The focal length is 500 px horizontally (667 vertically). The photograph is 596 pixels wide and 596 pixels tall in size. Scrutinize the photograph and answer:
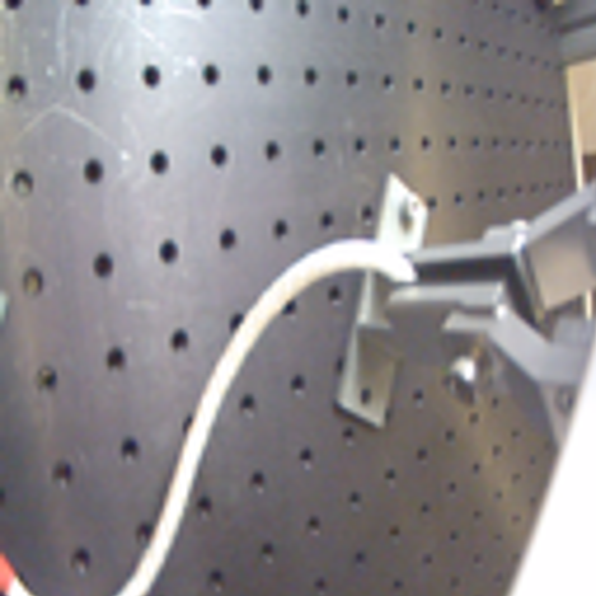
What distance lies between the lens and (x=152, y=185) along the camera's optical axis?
169mm

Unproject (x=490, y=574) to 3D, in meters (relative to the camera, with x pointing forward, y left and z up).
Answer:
(0.299, -0.131, -0.142)

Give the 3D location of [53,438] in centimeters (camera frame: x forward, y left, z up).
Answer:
(14.8, 8.1, -3.5)

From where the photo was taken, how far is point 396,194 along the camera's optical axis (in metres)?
0.237

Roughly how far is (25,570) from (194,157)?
0.415ft

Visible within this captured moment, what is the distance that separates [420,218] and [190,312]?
0.421 ft

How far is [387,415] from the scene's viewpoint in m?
0.240

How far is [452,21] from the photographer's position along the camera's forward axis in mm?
273

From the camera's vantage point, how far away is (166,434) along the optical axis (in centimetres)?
17.2

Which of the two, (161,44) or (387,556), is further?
(387,556)

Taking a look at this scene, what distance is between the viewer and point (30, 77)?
14.2 cm

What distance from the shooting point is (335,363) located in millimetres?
218

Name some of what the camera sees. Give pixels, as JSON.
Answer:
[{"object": "cable", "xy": [222, 387]}]

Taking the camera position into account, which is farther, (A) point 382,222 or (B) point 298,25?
(A) point 382,222

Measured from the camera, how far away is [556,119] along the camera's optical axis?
35.7 cm

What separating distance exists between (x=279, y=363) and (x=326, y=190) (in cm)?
6.1

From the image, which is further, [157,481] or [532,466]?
[532,466]

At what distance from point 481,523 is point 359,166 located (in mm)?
189
